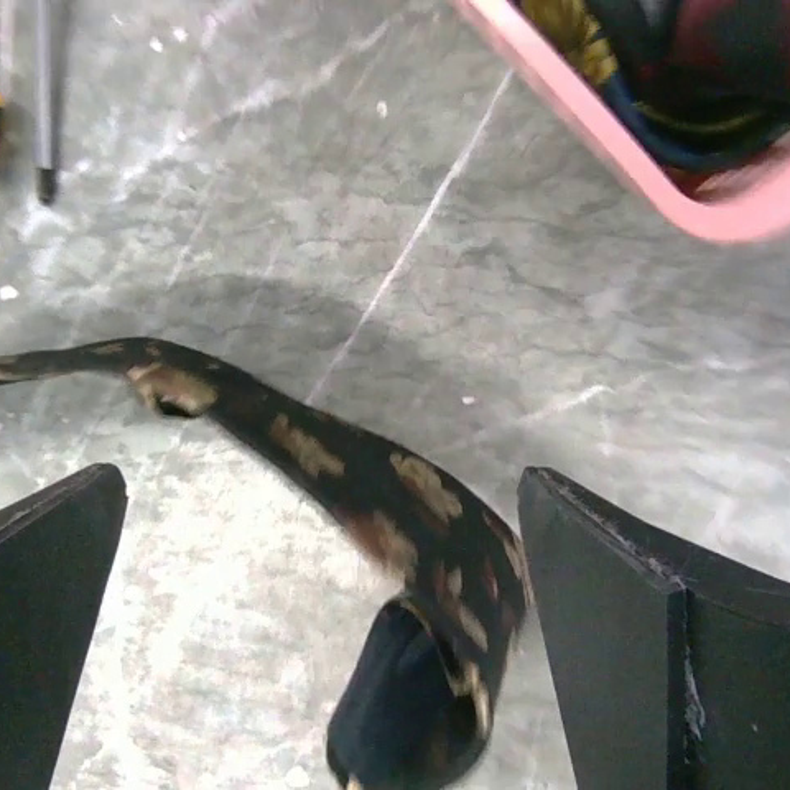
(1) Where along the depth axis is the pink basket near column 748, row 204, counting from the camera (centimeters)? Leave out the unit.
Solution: 15.3
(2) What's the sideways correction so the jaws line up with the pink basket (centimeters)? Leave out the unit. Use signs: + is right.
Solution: +9.2
